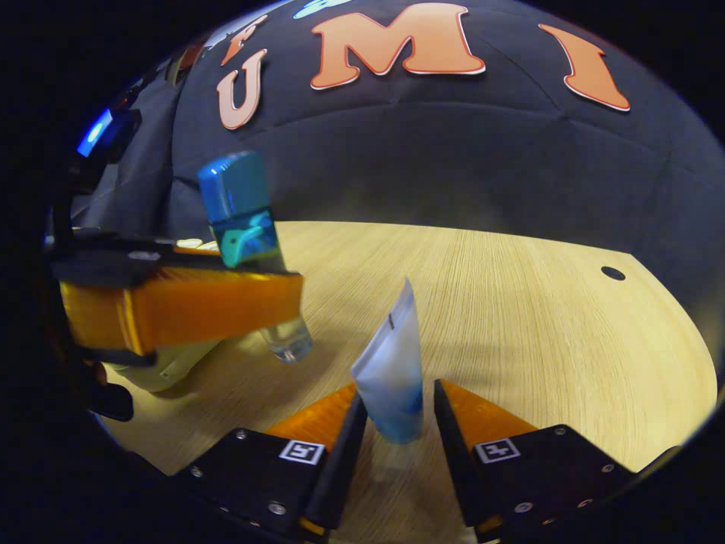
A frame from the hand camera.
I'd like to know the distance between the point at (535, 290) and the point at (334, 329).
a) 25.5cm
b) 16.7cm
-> a)
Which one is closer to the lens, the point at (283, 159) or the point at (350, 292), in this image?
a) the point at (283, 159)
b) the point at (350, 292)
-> b)
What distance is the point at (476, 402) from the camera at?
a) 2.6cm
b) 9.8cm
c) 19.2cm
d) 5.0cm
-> b)
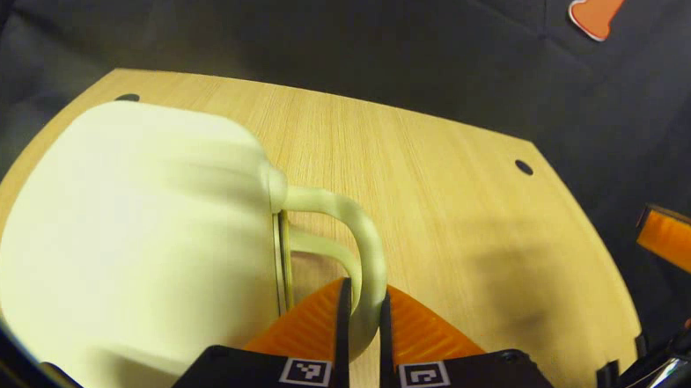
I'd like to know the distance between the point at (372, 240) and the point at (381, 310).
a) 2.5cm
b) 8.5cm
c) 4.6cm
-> c)
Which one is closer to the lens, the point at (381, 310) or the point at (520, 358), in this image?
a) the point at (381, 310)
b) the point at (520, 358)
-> b)
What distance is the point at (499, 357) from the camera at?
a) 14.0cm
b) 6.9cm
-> b)
